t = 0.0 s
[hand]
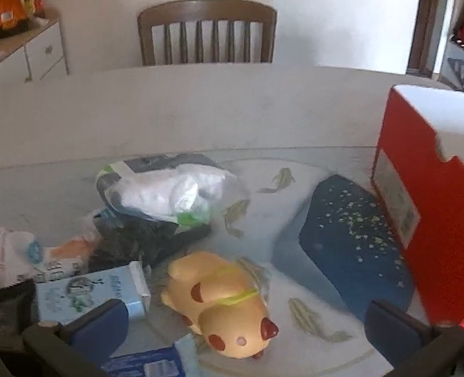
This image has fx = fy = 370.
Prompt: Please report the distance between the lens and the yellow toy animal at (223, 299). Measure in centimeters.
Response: 21.2 centimeters.

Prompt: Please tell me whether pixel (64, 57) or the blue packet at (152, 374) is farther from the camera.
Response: Pixel (64, 57).

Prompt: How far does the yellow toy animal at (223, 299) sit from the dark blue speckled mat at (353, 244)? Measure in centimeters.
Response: 14.6 centimeters.

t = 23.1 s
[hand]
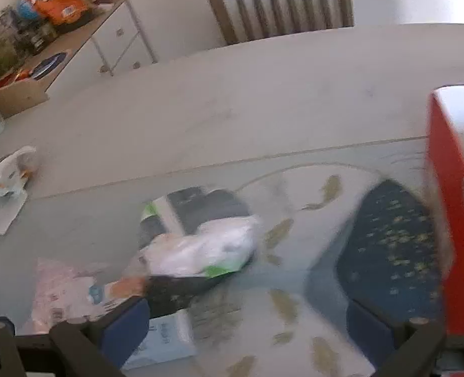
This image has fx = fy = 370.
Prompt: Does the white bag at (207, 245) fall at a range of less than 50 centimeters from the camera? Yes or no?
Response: Yes.

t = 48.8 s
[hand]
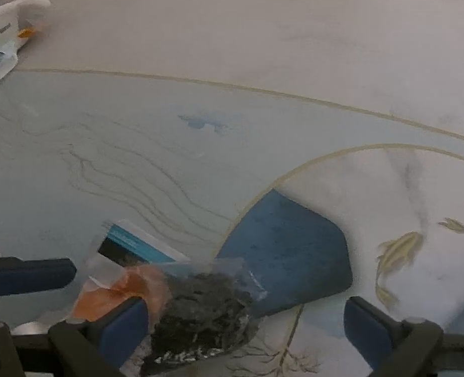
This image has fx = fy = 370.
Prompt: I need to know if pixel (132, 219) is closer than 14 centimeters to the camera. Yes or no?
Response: No.

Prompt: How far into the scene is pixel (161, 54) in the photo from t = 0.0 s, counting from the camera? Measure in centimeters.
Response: 123.5 centimeters.

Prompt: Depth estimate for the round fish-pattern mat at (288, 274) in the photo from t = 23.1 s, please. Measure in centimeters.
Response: 31.0 centimeters.

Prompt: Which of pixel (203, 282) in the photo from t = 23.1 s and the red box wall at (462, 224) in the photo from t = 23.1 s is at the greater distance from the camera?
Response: Pixel (203, 282) in the photo from t = 23.1 s.

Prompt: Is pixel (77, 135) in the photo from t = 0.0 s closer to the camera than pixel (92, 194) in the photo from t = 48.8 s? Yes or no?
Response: No.

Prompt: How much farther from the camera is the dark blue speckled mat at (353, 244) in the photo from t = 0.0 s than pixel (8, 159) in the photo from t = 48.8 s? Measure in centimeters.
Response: 4.4 centimeters.

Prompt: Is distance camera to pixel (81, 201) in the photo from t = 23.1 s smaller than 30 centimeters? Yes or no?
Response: No.

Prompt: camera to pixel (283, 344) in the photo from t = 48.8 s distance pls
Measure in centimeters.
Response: 16.7 centimeters.

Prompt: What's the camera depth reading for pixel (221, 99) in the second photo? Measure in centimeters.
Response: 52.4 centimeters.

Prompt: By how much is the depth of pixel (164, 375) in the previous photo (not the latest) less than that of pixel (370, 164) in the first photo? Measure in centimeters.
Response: 12.7 centimeters.

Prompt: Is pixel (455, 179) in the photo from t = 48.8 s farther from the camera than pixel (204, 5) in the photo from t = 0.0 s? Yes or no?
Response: No.

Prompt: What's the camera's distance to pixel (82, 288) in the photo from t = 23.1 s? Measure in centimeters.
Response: 32.1 centimeters.

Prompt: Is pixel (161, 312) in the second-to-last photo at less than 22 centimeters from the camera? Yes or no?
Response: No.

